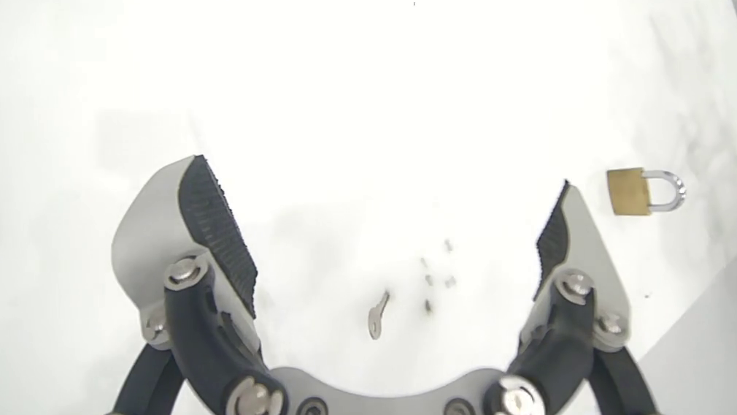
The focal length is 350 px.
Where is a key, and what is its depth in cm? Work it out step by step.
Pixel: (376, 314)
Opposite edges: (371, 337), (381, 296)
Size in pixels = sqrt((381 - 371)^2 + (337 - 296)^2) = 42 px
True size: about 2.7 cm
Distance from the camera = focal length * true size / size in pixels = 350 * 2.7 / 42 = 22.5 cm
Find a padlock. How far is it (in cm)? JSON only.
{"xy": [627, 194], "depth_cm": 32.0}
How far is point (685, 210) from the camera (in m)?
0.383
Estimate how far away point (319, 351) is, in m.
0.217
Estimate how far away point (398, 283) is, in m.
0.241
